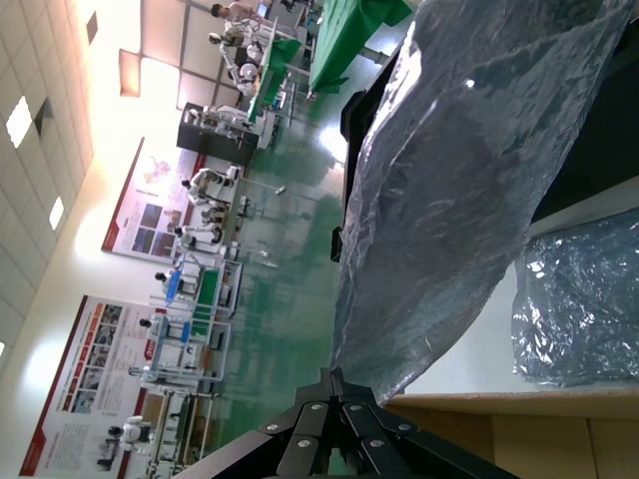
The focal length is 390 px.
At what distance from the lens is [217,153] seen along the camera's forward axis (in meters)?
8.276

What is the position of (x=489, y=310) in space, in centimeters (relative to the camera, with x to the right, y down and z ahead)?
(22.7, 9.6, 51.3)

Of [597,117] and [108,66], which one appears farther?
[108,66]

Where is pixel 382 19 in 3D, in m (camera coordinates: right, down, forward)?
(0.267, -0.885, 1.576)

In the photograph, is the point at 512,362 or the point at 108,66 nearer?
the point at 512,362

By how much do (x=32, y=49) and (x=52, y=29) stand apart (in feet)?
1.778

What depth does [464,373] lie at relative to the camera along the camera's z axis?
52.6 cm

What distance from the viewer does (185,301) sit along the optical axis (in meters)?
6.480

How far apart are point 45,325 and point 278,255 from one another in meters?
4.666

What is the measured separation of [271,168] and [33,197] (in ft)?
11.924

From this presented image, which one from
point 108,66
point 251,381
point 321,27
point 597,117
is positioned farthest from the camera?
point 108,66

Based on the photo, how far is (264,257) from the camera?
5614 millimetres

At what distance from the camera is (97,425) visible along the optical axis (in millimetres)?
6520

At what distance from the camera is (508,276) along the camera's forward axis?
0.498 meters

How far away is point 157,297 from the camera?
22.054ft

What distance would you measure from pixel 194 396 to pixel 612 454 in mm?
6334

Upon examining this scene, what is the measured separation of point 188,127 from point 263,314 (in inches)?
182.30

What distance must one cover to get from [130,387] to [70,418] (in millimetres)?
968

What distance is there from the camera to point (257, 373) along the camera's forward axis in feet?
14.681

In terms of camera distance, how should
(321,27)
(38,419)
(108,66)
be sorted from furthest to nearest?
(108,66) > (38,419) > (321,27)

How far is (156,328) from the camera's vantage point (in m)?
6.305

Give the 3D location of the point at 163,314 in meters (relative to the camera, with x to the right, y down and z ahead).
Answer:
(-2.543, 1.277, 6.464)

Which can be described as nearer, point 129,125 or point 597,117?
point 597,117
